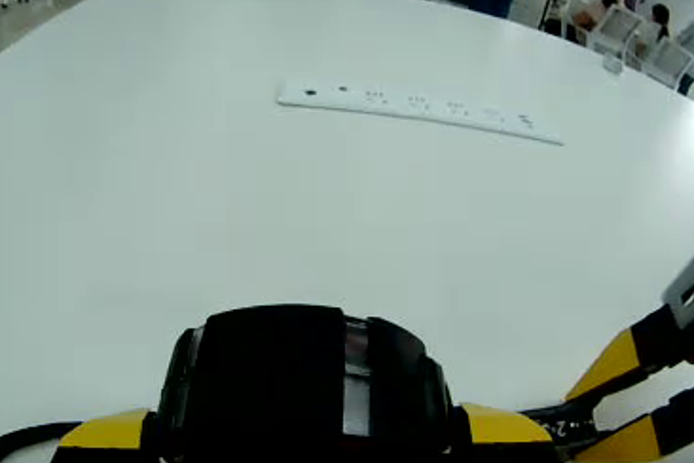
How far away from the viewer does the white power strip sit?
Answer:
The distance between the lens and the white power strip is 367 mm.
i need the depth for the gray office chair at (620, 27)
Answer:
The range from the camera to the gray office chair at (620, 27) is 2217 mm.
